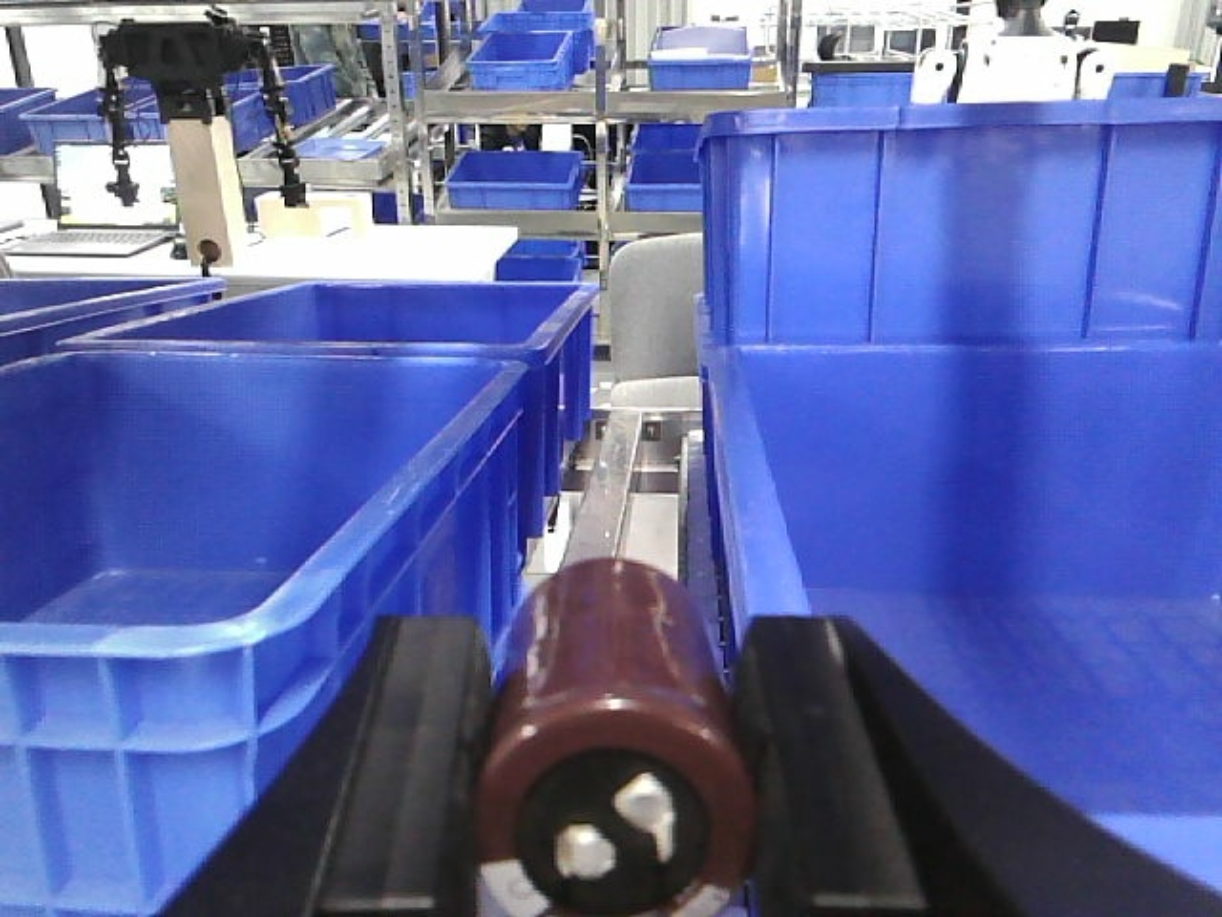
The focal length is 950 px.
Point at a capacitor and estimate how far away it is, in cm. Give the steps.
Location: (615, 734)
Endpoints: (491, 736), (734, 736)
Size in the image = 734 − 491 = 243 px
Real size ≈ 2.5 cm
Distance from the camera = focal length × real size / size in the image = 950 × 2.5 / 243 = 9.8 cm
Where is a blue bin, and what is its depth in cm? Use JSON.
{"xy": [155, 747], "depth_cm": 23.8}
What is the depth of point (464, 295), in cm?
103.5
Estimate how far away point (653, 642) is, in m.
0.113
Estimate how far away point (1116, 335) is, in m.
0.578
